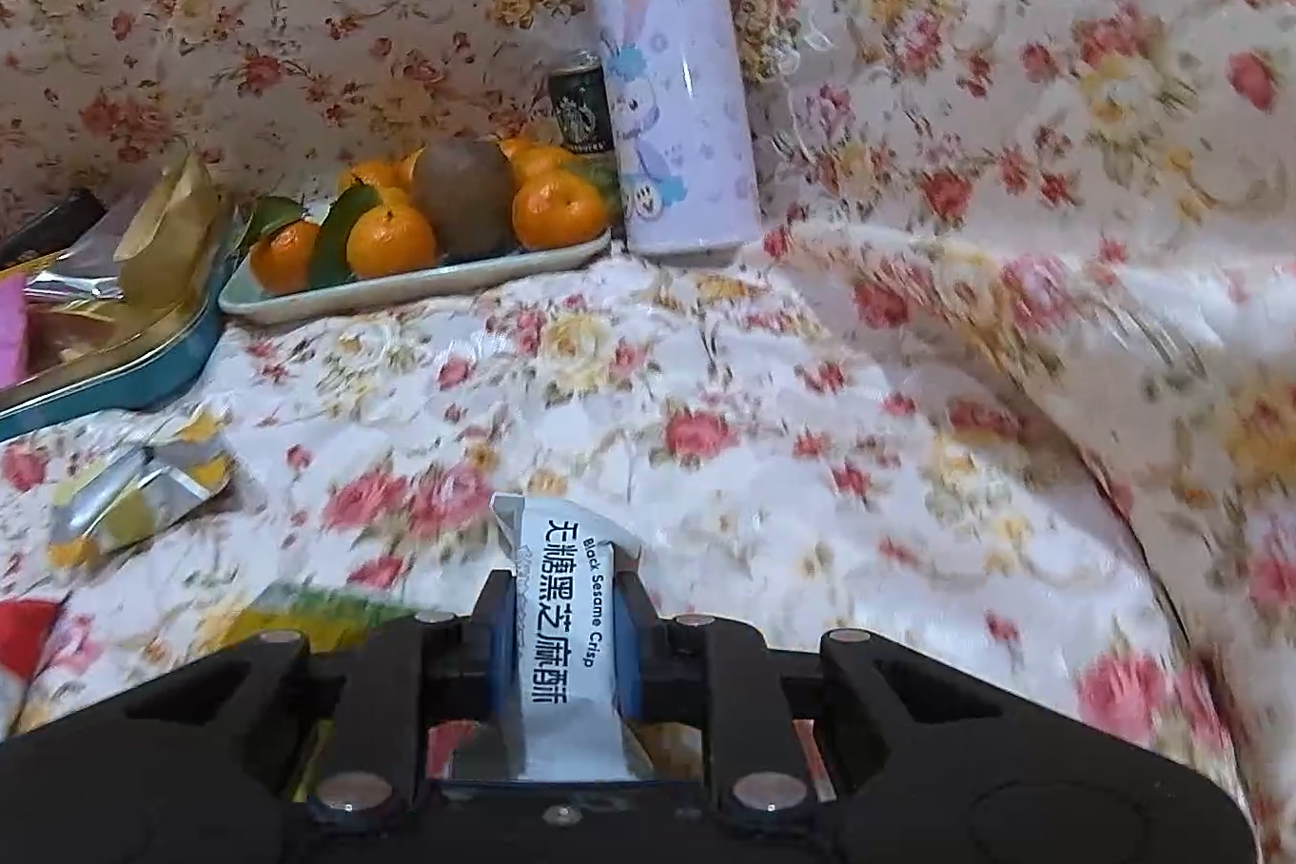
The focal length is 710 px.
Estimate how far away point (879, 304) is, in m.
0.251
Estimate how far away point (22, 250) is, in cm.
34.4
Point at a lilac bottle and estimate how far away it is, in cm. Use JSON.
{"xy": [669, 67], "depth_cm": 28.0}
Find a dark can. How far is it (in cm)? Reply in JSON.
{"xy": [580, 105], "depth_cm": 34.4}
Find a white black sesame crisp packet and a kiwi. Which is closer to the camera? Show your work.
White black sesame crisp packet: at (564, 647), depth ≈ 12.3 cm
Kiwi: at (464, 195), depth ≈ 31.9 cm
Comparison: 12.3 < 31.9
Answer: white black sesame crisp packet
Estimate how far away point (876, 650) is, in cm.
8.4
